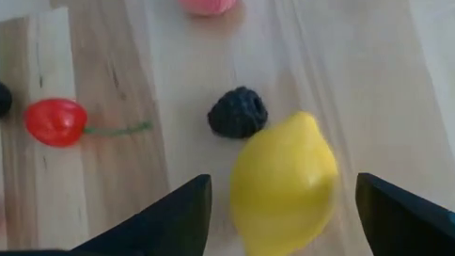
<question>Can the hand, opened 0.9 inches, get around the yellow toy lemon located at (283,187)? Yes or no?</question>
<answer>No.</answer>
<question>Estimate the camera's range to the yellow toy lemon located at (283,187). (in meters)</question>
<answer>0.105 meters or so.</answer>
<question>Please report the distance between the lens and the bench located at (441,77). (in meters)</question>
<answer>I'd say 0.143 meters.</answer>
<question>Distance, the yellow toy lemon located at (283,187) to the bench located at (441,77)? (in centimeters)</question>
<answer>Approximately 9.8 centimeters.</answer>
